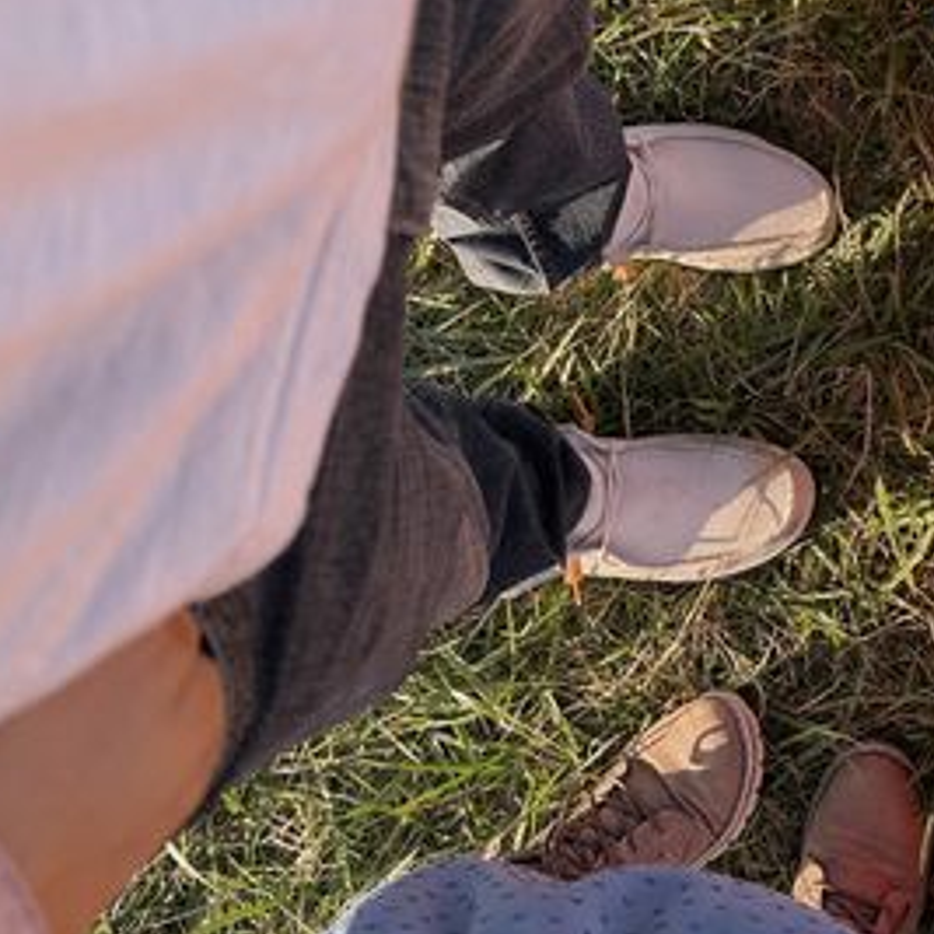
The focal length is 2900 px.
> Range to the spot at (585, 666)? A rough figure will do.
I'd say 218 cm.
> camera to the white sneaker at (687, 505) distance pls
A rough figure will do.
Close to 210 cm.
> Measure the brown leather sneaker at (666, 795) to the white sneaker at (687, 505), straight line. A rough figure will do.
Just about 21 cm.
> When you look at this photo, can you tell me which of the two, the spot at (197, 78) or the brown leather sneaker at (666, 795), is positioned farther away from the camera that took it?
The brown leather sneaker at (666, 795) is more distant.
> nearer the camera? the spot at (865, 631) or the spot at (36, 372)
The spot at (36, 372) sits closer.
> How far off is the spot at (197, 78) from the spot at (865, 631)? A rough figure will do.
Just about 116 cm.
